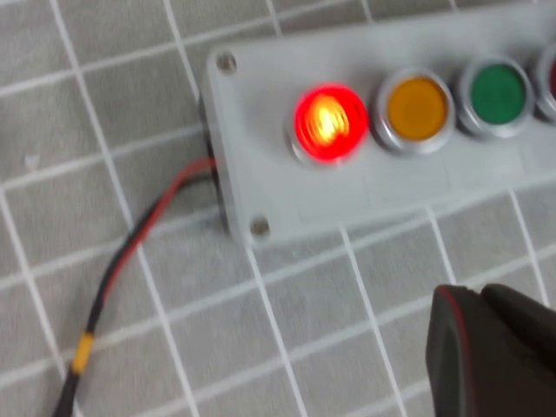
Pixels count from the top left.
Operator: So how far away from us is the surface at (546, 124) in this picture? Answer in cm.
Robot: Roughly 20.7 cm
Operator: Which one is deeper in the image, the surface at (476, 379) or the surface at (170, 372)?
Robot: The surface at (170, 372)
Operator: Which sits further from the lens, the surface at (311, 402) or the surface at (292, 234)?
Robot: The surface at (311, 402)
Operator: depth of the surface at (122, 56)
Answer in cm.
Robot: Roughly 24.5 cm
